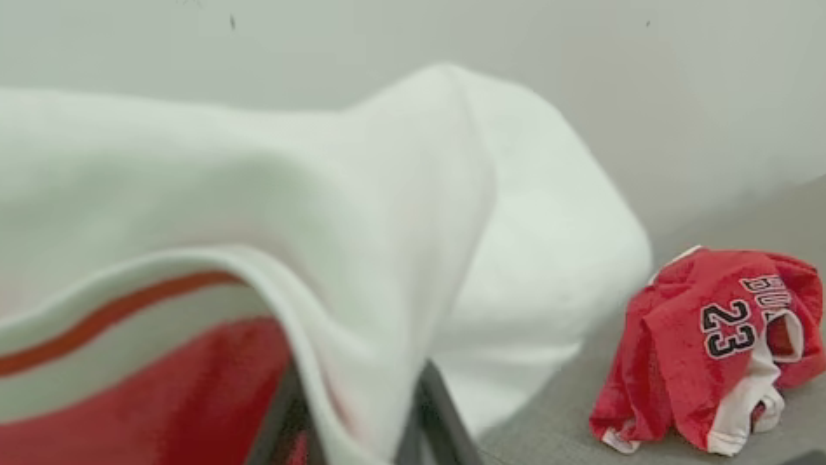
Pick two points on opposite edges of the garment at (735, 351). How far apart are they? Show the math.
Actual size ≈ 14.1 cm
Endpoints: (618, 348), (825, 355)
Size in the image = √((825 - 618)² + (355 - 348)²) = 207 px
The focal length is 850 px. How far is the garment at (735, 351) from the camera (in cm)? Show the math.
Distance = focal length · actual size / size in the image = 850 · 14.1 / 207 = 57.9 cm
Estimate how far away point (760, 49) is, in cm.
113.0
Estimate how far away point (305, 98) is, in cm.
69.2
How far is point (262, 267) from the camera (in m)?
0.090
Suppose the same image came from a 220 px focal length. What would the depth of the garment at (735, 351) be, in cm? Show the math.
Distance = focal length · actual size / size in the image = 220 · 14.1 / 207 = 15.0 cm
